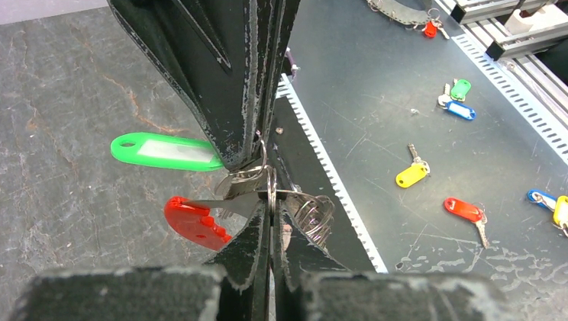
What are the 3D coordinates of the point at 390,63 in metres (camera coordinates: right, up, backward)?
(0.187, 0.171, -0.588)

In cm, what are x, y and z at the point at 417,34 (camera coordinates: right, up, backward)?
(25.3, 23.9, -63.4)

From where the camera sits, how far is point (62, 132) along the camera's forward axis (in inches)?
18.74

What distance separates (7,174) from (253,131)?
48.2 cm

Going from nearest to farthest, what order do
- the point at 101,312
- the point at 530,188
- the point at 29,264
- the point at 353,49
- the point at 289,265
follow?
1. the point at 101,312
2. the point at 289,265
3. the point at 29,264
4. the point at 530,188
5. the point at 353,49

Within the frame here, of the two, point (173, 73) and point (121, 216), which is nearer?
point (173, 73)

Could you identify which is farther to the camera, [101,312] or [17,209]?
[17,209]

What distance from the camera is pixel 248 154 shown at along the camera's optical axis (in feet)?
0.413

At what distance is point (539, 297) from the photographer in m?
0.394

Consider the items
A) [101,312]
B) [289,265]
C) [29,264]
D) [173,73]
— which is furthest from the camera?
[29,264]

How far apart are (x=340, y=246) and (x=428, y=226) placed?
123 mm

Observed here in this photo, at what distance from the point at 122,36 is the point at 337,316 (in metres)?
0.675

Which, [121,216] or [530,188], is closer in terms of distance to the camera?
[121,216]

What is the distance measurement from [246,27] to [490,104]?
57.2 centimetres

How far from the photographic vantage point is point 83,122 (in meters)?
0.487

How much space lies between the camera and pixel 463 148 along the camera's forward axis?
0.502m

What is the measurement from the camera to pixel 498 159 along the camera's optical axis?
0.494 m

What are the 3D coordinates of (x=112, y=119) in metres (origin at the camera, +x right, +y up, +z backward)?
(-0.260, 0.063, -0.493)

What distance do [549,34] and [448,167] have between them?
371 millimetres

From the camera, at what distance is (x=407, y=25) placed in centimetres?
64.5

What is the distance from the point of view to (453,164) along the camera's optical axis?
48.5 cm

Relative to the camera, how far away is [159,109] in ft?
1.666

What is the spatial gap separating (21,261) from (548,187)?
70.0 centimetres
